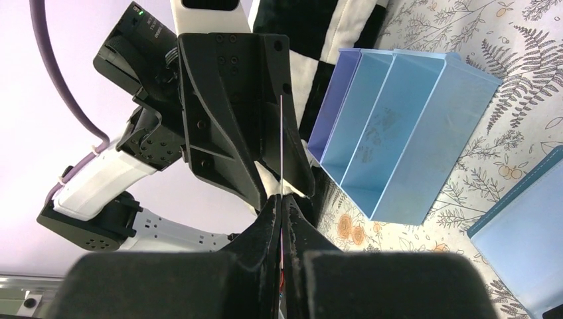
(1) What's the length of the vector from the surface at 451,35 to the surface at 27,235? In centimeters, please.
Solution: About 102.9 centimeters, straight-line.
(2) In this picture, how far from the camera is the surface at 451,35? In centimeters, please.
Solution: 33.2 centimeters.
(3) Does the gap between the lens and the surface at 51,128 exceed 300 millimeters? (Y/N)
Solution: Y
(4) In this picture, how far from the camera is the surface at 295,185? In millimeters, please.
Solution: Around 191 millimeters.
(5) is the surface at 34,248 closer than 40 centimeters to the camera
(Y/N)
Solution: N
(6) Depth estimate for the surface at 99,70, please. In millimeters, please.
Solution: Roughly 268 millimeters from the viewpoint.
